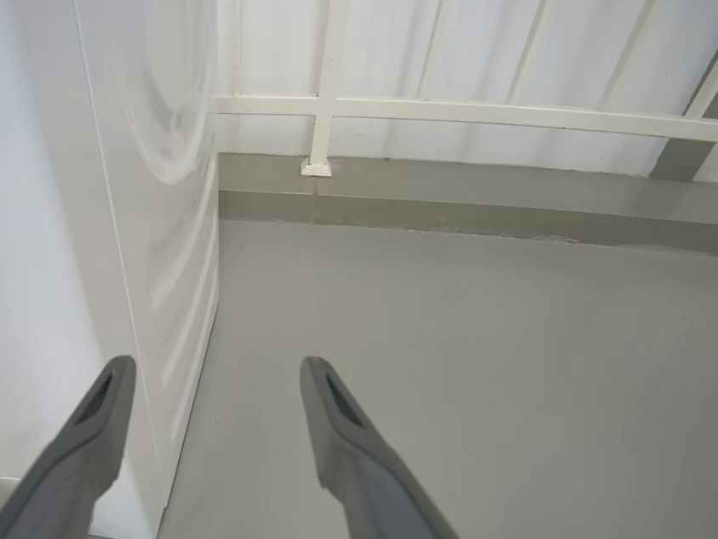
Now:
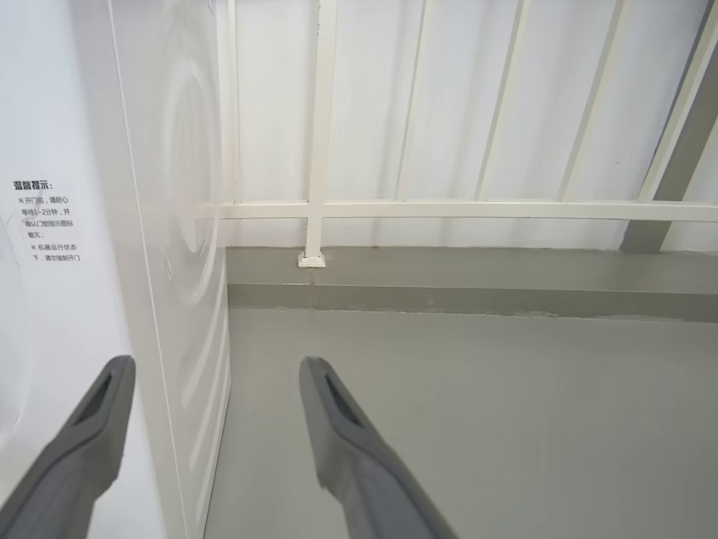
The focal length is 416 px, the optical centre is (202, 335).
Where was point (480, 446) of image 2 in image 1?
[484, 375]
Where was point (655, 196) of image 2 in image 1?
[705, 113]
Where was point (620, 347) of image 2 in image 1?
[640, 279]
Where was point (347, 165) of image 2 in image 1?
[365, 54]
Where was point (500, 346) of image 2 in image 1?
[514, 271]
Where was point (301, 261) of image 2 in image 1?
[304, 168]
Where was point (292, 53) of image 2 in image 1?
out of view
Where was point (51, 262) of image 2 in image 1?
out of view
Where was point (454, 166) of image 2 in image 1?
[487, 63]
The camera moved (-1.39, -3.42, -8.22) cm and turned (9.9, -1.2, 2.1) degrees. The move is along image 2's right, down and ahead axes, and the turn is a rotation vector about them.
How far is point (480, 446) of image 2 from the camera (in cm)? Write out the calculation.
Match in image 1: (484, 375)
Lens distortion: small
Corrected for the turn = (484, 375) rotated by (-9.9, 1.2, -2.1) degrees = (508, 439)
Parallax in x = 508 - 480 = 28 px
Pixels from centre = 508 - 202 = 306 px
Depth = (focal length * move right - pixels from centre * move ahead) / parallax = (416 * (-1.39) - 306 * (-8.22)) / 28 = (-578.24 - (-2515.32)) / 28 = 1937.08 / 28 = 69.2 cm
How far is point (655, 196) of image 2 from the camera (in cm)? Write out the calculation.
Match in image 1: (705, 113)
Lens distortion: too large to triangulate
Depth by eye ~ 101.7 cm
